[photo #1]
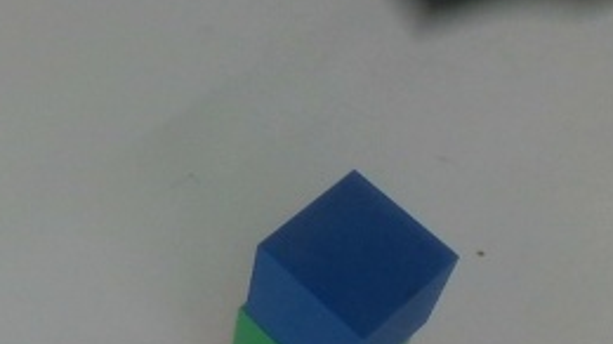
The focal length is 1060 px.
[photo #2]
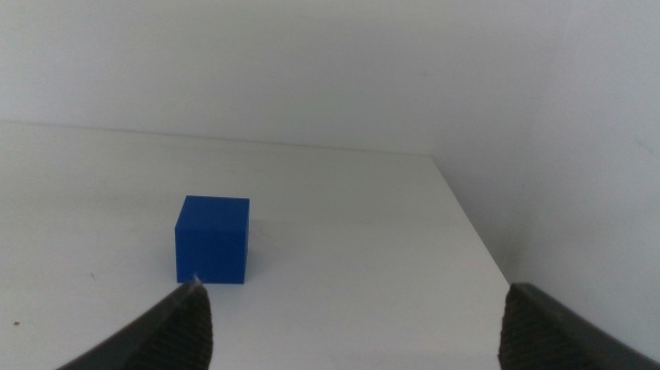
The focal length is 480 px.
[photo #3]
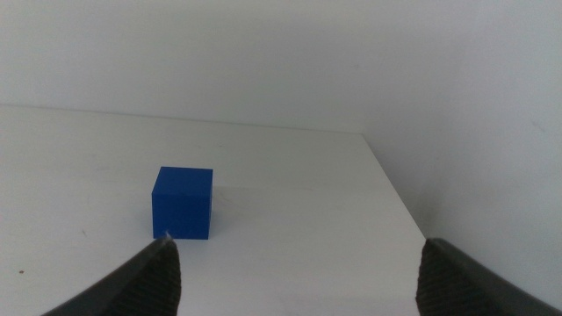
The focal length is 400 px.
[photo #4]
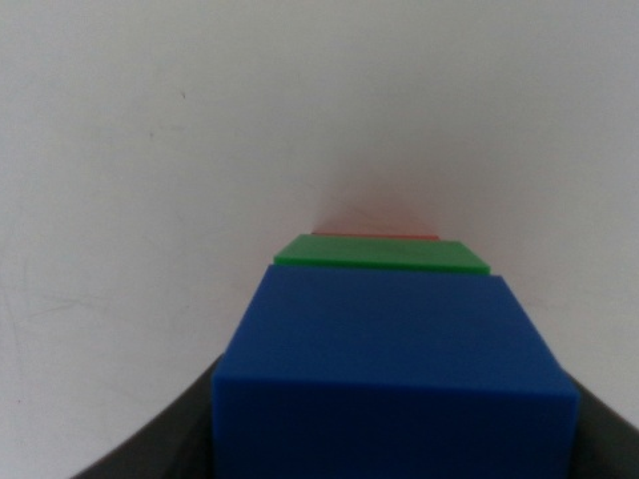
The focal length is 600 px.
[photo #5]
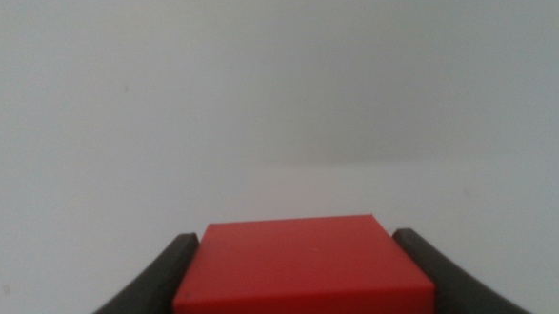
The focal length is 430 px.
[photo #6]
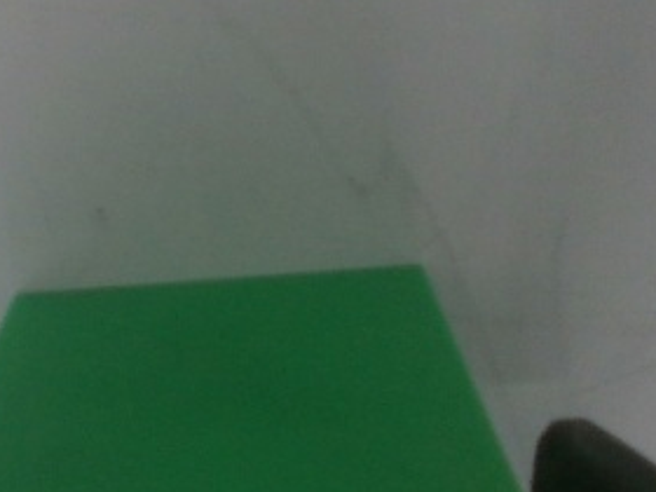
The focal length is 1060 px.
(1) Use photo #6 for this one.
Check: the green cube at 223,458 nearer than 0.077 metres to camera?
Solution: No.
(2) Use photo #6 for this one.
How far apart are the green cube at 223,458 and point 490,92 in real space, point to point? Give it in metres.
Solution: 0.055 metres.
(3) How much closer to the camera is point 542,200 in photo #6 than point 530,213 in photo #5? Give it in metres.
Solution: 0.055 metres.
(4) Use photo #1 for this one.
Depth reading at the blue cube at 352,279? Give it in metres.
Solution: 0.363 metres.
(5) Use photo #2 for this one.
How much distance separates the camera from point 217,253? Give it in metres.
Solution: 0.369 metres.
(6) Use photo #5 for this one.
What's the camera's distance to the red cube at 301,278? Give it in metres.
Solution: 0.100 metres.
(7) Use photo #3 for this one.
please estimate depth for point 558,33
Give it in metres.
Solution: 0.437 metres.
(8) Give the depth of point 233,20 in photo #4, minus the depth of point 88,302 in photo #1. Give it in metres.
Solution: -0.295 metres.
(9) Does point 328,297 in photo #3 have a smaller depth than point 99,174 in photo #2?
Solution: Yes.
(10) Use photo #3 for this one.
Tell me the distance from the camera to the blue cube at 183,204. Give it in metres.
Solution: 0.365 metres.
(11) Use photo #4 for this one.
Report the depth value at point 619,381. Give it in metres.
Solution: 0.232 metres.
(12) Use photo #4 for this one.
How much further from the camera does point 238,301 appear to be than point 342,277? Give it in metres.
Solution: 0.088 metres.
